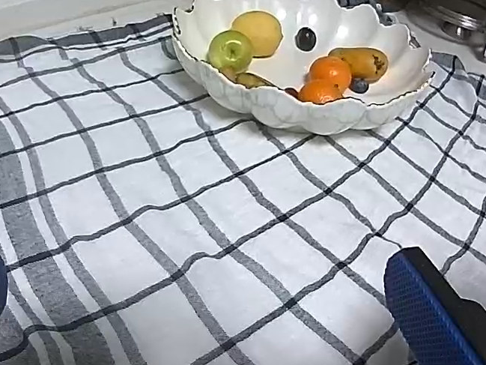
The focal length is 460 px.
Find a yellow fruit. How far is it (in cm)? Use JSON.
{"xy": [257, 34], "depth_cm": 52.3}
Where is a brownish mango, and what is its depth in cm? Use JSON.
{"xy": [362, 61], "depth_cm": 48.9}
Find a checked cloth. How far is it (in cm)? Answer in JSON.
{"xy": [186, 248], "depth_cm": 32.0}
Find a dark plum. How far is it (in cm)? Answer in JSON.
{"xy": [304, 38], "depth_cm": 56.7}
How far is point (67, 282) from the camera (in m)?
0.289
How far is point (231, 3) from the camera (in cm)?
57.1
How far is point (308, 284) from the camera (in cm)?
29.8
